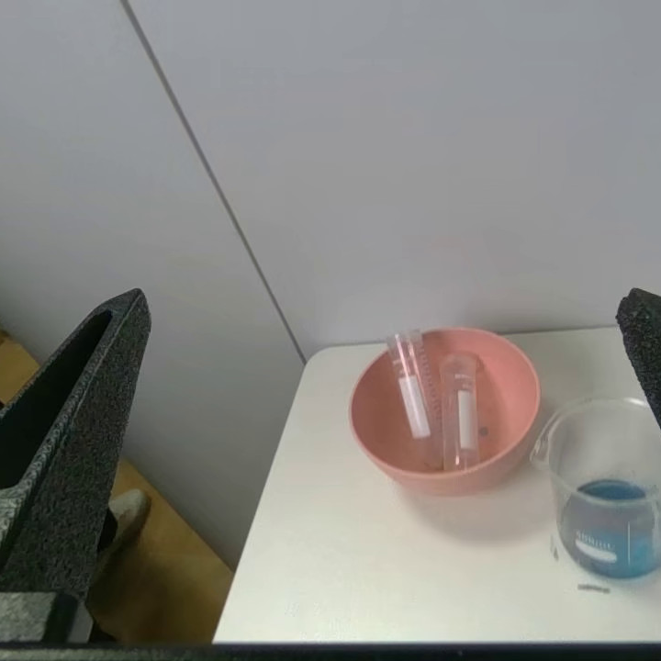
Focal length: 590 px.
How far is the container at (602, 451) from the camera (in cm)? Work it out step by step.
Physical size ≈ 12.2 cm
Edges: (582, 400), (643, 573)
Size in the image = √((643 - 582)² + (573 - 400)²) = 183 px
Distance from the camera = focal length × physical size / size in the image = 590 × 12.2 / 183 = 39.3 cm
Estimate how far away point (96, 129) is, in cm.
50.6
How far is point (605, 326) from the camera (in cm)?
56.4
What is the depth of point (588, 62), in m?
0.399
